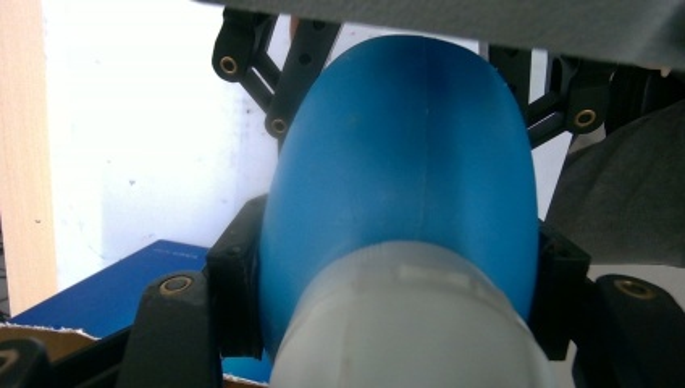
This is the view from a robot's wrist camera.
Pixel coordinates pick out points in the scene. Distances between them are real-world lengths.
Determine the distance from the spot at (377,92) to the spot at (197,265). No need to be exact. 31 cm.
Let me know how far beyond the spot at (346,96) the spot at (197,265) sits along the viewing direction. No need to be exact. 26 cm.
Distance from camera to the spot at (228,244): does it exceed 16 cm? No.
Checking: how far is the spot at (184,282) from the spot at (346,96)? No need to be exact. 5 cm.
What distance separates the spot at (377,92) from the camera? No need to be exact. 7 cm.
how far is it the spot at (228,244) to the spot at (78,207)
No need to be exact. 40 cm.
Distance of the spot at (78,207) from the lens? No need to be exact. 38 cm.
